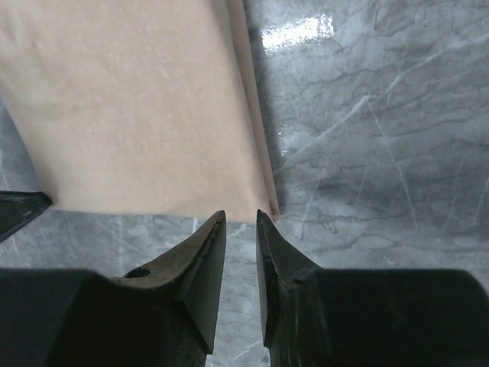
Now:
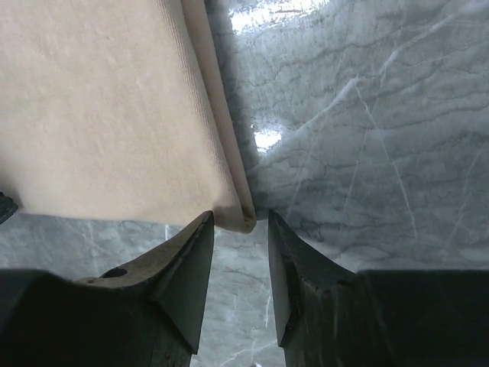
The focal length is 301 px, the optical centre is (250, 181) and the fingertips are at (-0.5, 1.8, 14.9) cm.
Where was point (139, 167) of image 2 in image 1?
[180, 165]
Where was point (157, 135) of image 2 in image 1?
[200, 138]
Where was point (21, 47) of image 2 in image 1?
[85, 63]
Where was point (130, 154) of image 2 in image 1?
[173, 154]
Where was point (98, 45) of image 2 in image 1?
[156, 63]
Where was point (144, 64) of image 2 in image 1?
[195, 79]
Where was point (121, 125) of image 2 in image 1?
[168, 129]
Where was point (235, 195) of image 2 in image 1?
[265, 190]
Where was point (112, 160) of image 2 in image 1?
[156, 159]
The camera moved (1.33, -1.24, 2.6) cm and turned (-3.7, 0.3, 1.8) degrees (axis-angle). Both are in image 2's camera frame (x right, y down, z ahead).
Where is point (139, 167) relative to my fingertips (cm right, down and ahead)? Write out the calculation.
Same point in image 1: (180, 165)
Lens distortion: small
With the camera's turn undone = (180, 165) rotated by (3.7, -0.3, -1.8) degrees = (177, 148)
Disparity in x = 177 - 139 = 38 px
Pixels from centre = 177 - 250 = -73 px
Depth = (focal length * move right - pixels from centre * move ahead) / disparity = (301 * 1.33 - (-73) * 2.6) / 38 = (400.33 - (-189.8)) / 38 = 590.13 / 38 = 15.5 cm
Right of the camera = (x - centre x) * depth / focal length = (139 - 250) * 15.5 / 301 = -5.7 cm
Down from the camera = (y - centre y) * depth / focal length = (167 - 181) * 15.5 / 301 = -0.7 cm
Offset = (right, down, depth) - fingertips = (-5.7, -0.7, 15.5) - (-0.5, 1.8, 14.9) = (-5.2, -2.5, 0.6) cm
Would the fingertips close on that exact spot? no
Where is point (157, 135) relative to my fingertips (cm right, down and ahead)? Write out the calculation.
Same point in image 1: (200, 138)
Lens distortion: small
With the camera's turn undone = (200, 138) rotated by (3.7, -0.3, -1.8) degrees = (196, 120)
Disparity in x = 196 - 157 = 39 px
Pixels from centre = 196 - 250 = -54 px
Depth = (focal length * move right - pixels from centre * move ahead) / disparity = (301 * 1.33 - (-54) * 2.6) / 39 = (400.33 - (-140.4)) / 39 = 540.73 / 39 = 13.9 cm
Right of the camera = (x - centre x) * depth / focal length = (157 - 250) * 13.9 / 301 = -4.3 cm
Down from the camera = (y - centre y) * depth / focal length = (135 - 181) * 13.9 / 301 = -2.1 cm
Offset = (right, down, depth) - fingertips = (-4.3, -2.1, 13.9) - (-0.5, 1.8, 14.9) = (-3.8, -3.9, -1.0) cm
Would the fingertips close on that exact spot? no
